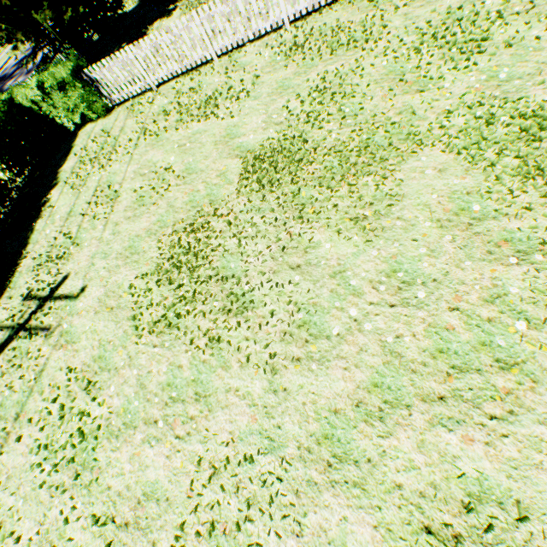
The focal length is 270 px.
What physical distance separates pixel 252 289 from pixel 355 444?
2.62 meters

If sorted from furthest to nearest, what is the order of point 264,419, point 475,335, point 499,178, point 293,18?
point 293,18, point 499,178, point 264,419, point 475,335

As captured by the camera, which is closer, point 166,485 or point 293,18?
point 166,485

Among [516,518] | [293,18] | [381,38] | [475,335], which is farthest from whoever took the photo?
[293,18]

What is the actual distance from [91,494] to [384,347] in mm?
4782

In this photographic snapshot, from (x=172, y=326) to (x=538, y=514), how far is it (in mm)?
5053

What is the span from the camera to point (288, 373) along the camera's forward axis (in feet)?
12.7

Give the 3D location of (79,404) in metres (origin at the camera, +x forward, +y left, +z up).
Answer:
(4.87, 3.45, -2.33)

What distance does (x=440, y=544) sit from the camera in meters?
2.67

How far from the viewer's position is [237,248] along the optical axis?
526cm

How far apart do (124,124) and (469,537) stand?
12626 millimetres

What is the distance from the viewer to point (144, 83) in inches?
382

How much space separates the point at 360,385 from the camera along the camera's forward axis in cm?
351

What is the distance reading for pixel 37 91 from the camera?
367 inches

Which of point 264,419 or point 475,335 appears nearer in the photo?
point 475,335

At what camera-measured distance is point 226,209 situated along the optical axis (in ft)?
19.0

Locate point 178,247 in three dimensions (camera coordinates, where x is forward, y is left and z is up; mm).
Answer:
(5832, 2032, 556)

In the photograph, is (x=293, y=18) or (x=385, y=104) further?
(x=293, y=18)

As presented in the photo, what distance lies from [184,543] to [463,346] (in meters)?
4.21

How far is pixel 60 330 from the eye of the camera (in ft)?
19.4

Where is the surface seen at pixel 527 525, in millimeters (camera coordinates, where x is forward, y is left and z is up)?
(2537, -2359, -2335)

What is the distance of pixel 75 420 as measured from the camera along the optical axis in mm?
4730

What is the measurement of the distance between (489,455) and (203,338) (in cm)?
392
